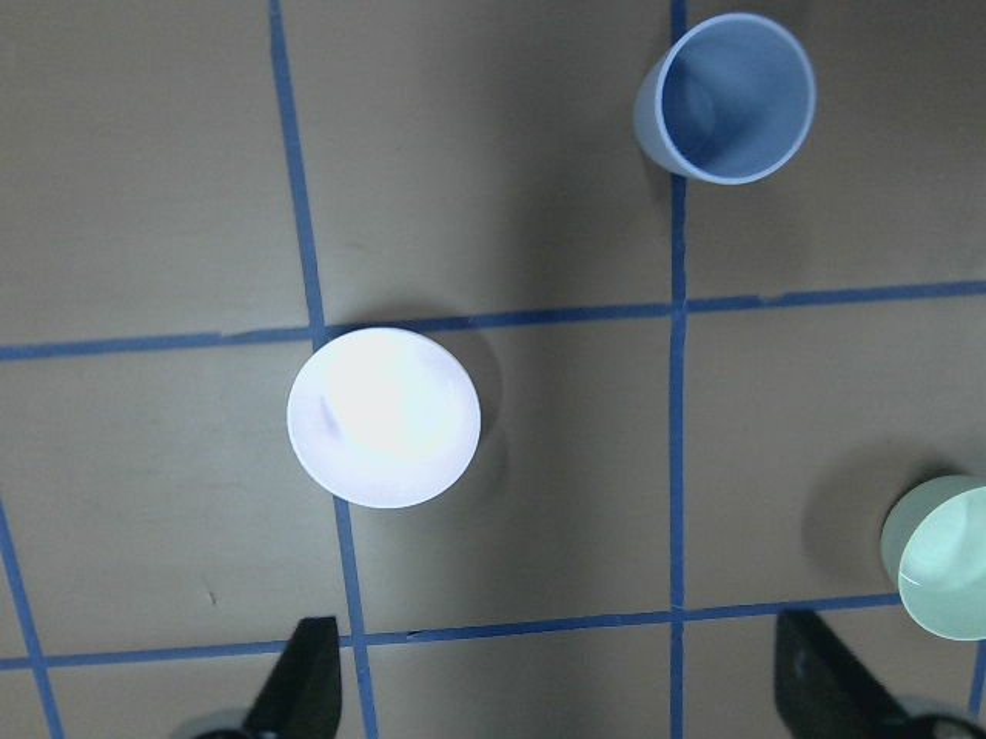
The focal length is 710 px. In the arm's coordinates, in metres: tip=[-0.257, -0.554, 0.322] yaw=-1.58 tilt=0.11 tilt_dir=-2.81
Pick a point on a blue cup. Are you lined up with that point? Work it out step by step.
Blue cup: at (724, 111)
Going straight down, the gripper lands at: (500, 353)
Error right in the picture ≈ 0.137 m
Error up in the picture ≈ 0.148 m
Picture right, in the arm's axes = (cos(yaw), sin(yaw)) = (cos(-1.58), sin(-1.58)) = (-0.009, -1.000)
Picture up, in the arm's axes = (-sin(yaw), cos(yaw)) = (1.000, -0.009)
Move = error right × picture right + error up × picture up = 0.137 × (-0.009, -1.000) + 0.148 × (1.000, -0.009) = (0.147, -0.138) m
Target = tip + move = (-0.257, -0.554) + (0.147, -0.138) = (-0.110, -0.692) m
Distance to move = √(0.147² + (-0.138)²) = 0.202 m
Lined up (within 0.02 m)? 0.202 ≥ 0.02, so no
